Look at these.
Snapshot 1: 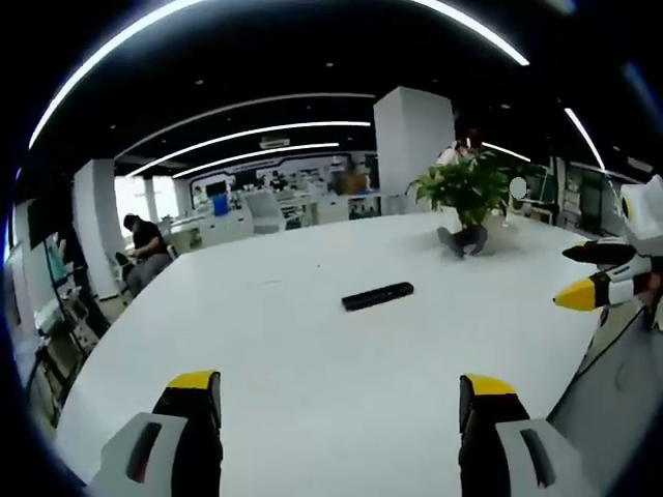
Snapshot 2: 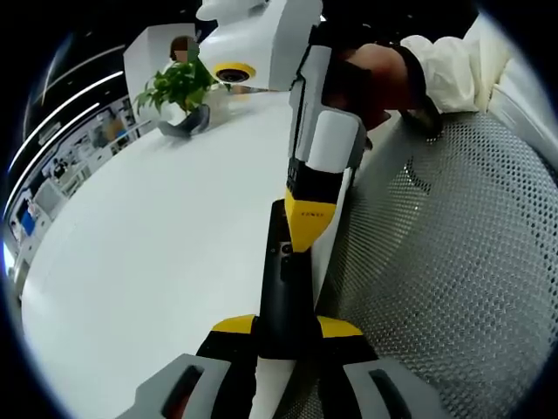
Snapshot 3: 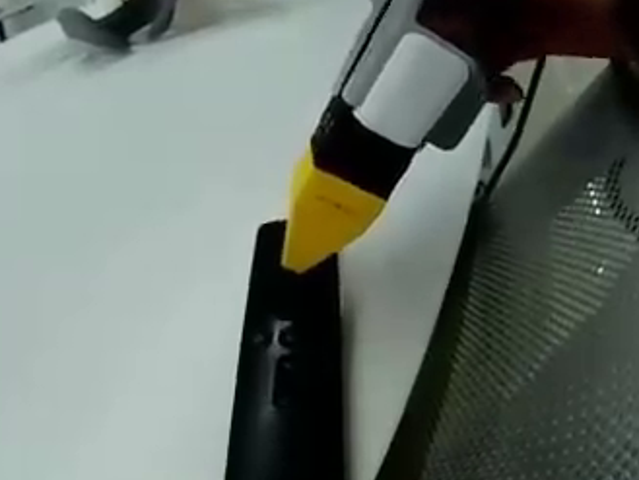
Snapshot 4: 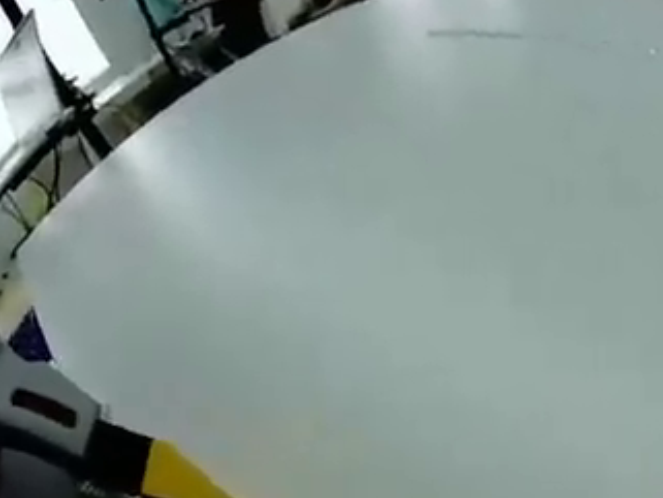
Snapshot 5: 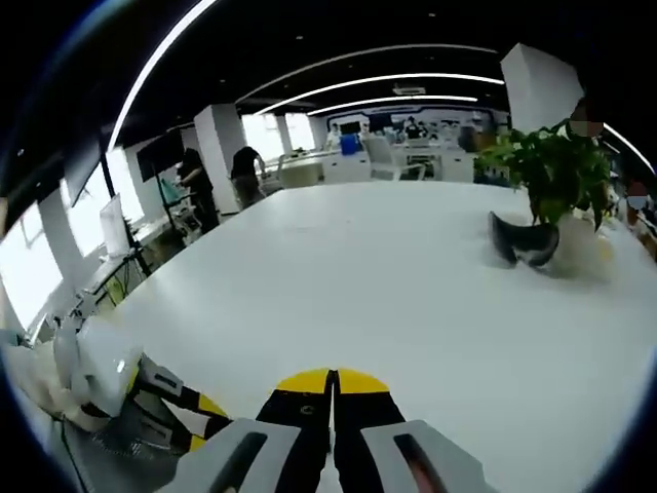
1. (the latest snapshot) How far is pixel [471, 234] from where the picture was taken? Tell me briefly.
About 0.44 m from the camera.
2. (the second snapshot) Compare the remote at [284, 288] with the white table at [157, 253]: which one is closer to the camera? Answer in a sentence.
The remote is in front.
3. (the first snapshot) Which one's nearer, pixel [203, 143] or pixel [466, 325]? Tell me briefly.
pixel [466, 325]
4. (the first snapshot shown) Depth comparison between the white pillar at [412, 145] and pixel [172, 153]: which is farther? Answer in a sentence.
The more distant is pixel [172, 153].
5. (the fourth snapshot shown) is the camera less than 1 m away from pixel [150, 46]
No
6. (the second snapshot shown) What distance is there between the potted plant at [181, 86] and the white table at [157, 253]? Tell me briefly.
Straight line: 0.54 m.
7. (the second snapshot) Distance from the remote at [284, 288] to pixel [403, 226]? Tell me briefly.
Somewhere around 0.11 m.
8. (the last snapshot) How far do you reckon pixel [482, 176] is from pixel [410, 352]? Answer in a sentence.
It's about 3.41 m.
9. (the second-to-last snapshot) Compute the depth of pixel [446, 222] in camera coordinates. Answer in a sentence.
The camera is 0.23 m from pixel [446, 222].
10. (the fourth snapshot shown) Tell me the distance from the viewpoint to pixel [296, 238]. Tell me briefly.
Maybe 0.27 m.
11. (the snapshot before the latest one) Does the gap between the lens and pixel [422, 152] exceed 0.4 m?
No
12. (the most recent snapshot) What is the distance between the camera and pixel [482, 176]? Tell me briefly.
About 2.44 m.
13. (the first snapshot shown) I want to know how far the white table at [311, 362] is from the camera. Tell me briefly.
0.29 m, roughly.
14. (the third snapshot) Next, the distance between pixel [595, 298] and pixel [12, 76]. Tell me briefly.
Around 0.70 m, point to point.
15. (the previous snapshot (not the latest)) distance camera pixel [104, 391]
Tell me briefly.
About 0.25 m from the camera.
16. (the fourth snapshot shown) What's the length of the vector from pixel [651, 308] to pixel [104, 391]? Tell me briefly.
Straight line: 0.31 m.
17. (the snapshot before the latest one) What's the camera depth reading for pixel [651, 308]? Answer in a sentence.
It's about 0.15 m away.
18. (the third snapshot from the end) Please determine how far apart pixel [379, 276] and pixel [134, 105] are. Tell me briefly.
~0.27 m
